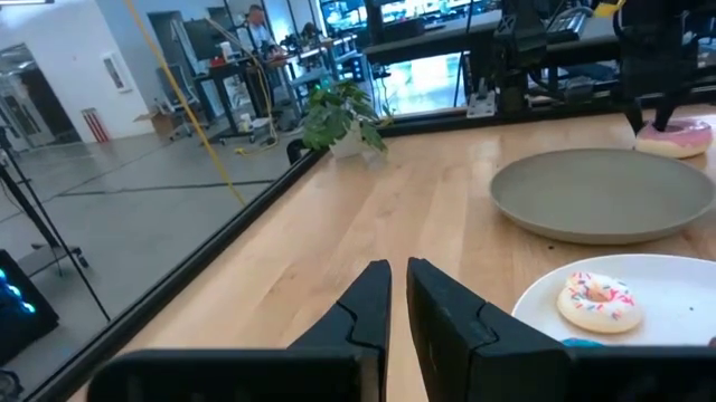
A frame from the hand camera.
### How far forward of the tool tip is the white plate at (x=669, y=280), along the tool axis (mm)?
About 144 mm.

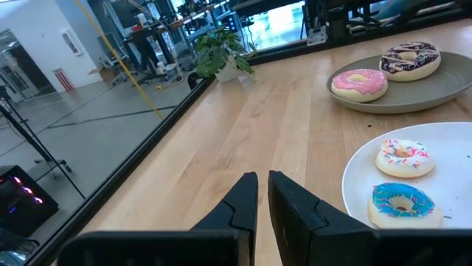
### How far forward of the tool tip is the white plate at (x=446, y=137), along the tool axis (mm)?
About 155 mm.

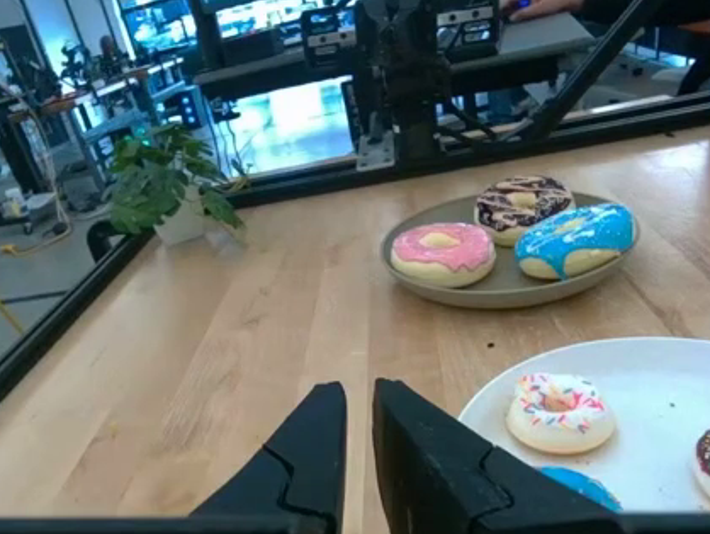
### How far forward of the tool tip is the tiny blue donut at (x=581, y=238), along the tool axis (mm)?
About 291 mm.

